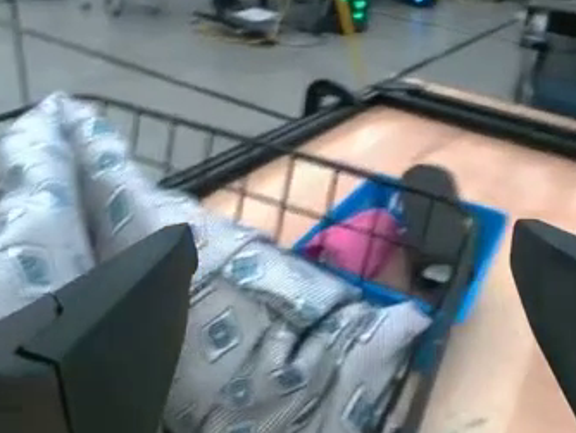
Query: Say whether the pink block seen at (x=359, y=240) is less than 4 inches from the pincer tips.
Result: no
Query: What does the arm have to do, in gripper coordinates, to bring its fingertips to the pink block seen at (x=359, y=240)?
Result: right by 1.0 inches, then down by 5.1 inches, then forward by 8.9 inches
